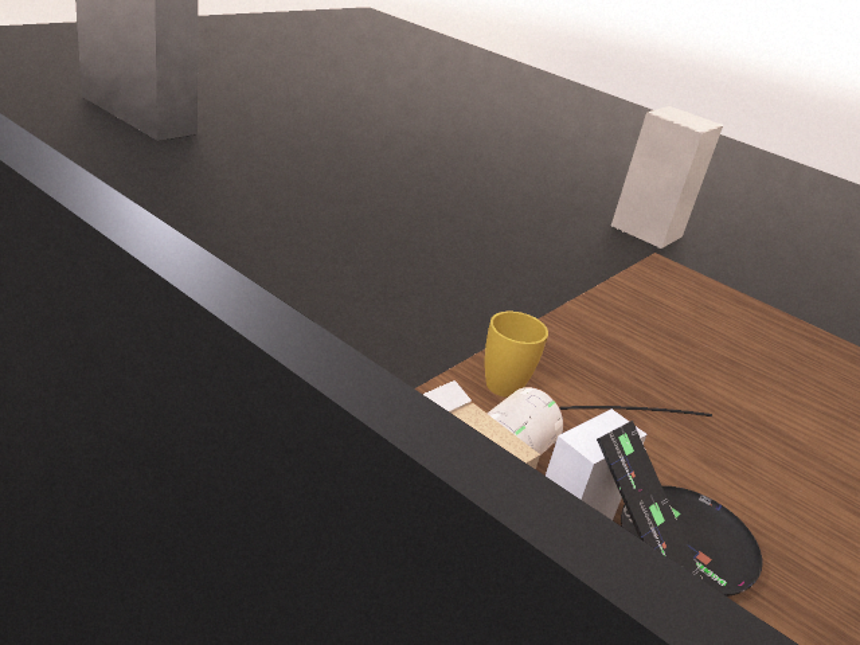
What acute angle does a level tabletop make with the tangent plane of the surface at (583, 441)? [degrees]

0

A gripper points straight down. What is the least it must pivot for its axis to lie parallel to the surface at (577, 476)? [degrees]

0

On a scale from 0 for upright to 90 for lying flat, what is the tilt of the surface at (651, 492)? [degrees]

50

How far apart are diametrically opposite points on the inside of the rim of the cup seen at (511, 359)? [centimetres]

6.7

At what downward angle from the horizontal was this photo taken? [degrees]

32

